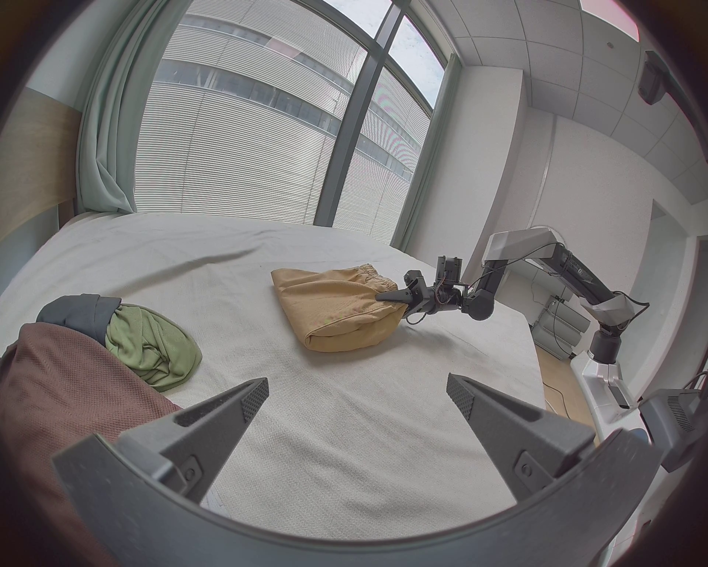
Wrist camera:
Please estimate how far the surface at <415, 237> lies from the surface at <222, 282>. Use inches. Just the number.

83.2

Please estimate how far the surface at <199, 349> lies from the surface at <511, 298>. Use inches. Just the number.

115.7

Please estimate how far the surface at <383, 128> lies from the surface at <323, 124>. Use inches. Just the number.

23.9

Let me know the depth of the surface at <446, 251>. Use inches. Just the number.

76.7

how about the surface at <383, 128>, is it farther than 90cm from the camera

yes

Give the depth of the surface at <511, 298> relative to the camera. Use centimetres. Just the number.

206.4

